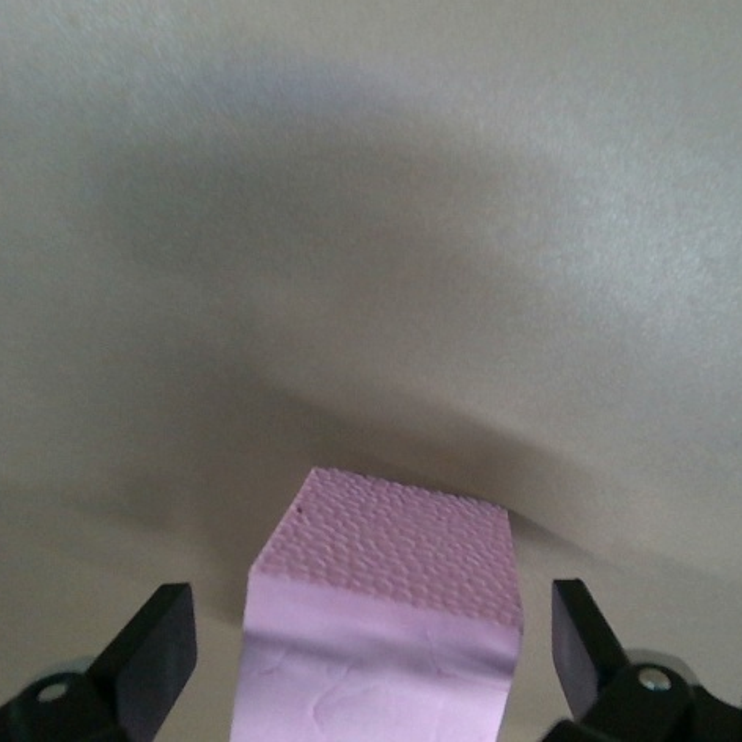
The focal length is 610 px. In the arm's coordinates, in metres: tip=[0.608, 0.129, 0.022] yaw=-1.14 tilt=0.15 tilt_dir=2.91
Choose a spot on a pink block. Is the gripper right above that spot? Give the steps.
Pink block: at (384, 617)
Where the gripper would land: (373, 588)
Gap right in the picture: about 0.007 m
Gap up in the picture: about 0.015 m (measured parallel to the ground, though from here the point appears below the landing spot)
Picture right, in the arm's axes = (cos(yaw), sin(yaw)) = (cos(-1.14), sin(-1.14)) = (0.418, -0.909)
Picture up, in the arm's axes = (-sin(yaw), cos(yaw)) = (0.909, 0.418)
Move = gap right * picture right + gap up * picture up = 0.007 * (0.418, -0.909) + 0.015 * (0.909, 0.418) = (0.017, 0.000) m
Goal = tip + move = (0.608, 0.129) + (0.017, 0.000) = (0.625, 0.129) m
Distance to move = sqrt(0.017^2 + 0.000^2) = 0.017 m
Lined up (within 0.02 m)? 0.017 < 0.02, so yes
